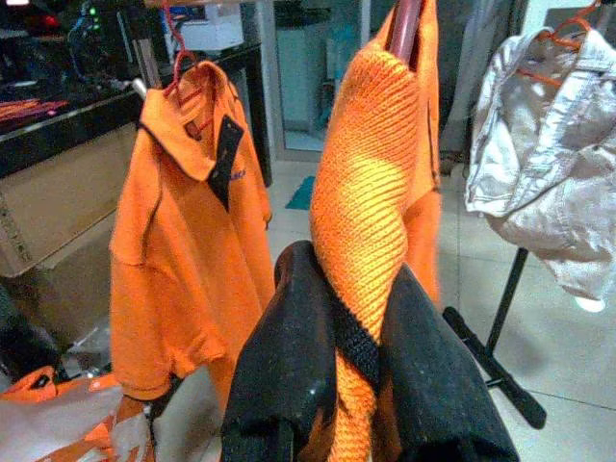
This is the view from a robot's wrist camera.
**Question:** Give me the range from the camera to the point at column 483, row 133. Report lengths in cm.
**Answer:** Around 71.1 centimetres.

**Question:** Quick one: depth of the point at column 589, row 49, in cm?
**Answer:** Around 56.2 centimetres.

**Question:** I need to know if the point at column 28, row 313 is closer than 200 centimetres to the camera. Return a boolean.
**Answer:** True

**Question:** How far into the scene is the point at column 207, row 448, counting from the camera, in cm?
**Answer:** Around 83.4 centimetres.

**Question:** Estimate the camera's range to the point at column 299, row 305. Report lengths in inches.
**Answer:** Around 2.7 inches.

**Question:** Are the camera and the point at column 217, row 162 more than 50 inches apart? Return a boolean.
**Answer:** False

